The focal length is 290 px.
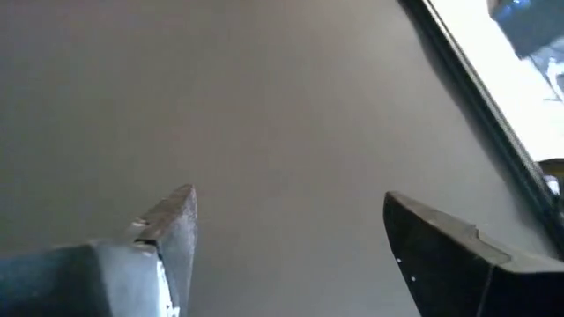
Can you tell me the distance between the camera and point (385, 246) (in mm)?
246

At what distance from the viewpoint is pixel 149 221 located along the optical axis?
0.078m

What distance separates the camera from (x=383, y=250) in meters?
0.244

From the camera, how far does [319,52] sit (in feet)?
0.977

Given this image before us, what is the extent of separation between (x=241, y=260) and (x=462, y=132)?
290 mm

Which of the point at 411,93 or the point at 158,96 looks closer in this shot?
the point at 158,96

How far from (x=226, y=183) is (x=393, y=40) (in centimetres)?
27.3

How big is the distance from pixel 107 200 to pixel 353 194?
0.190 m

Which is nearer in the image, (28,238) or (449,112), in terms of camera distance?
(28,238)

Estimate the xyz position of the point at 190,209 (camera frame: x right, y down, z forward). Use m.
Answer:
(-0.029, 0.017, 0.094)

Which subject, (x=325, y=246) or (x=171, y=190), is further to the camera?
(x=325, y=246)

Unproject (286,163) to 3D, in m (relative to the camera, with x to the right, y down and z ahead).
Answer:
(0.005, 0.004, 0.241)

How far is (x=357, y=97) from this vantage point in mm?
294

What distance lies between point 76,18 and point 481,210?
1.357 ft

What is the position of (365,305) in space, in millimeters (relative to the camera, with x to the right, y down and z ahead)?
(66, 114, 222)

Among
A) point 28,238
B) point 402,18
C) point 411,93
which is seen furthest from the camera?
point 402,18

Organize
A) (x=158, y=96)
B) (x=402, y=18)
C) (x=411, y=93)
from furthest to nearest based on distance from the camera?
(x=402, y=18) → (x=411, y=93) → (x=158, y=96)

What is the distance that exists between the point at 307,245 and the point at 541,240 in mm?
283

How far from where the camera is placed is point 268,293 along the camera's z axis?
201 millimetres

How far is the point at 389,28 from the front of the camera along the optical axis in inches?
13.89

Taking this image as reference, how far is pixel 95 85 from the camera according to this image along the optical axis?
21.0 centimetres

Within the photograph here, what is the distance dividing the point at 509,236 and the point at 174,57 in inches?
14.77

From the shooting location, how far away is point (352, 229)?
241 mm
